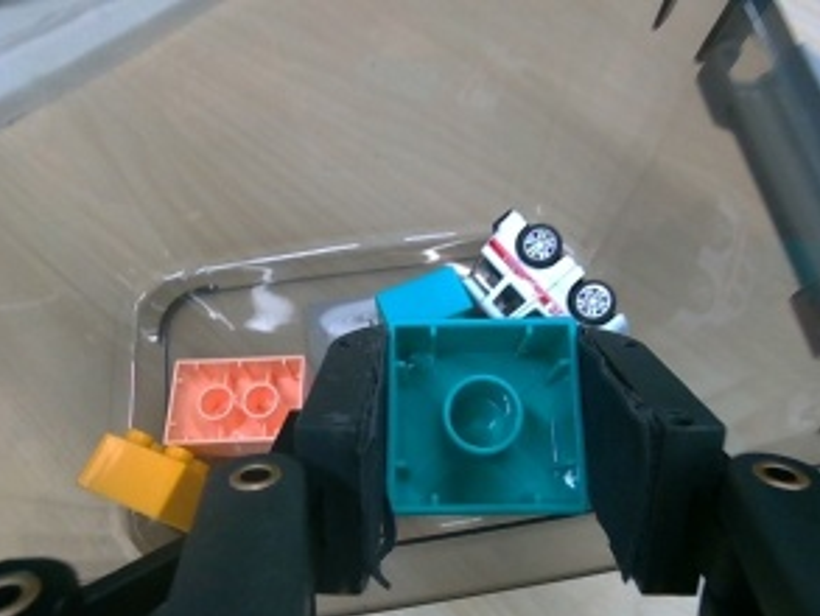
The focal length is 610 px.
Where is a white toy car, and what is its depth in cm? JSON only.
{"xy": [524, 281], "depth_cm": 22.0}
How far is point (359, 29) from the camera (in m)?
0.33
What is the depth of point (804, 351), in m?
0.15
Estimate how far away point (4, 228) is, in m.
0.28
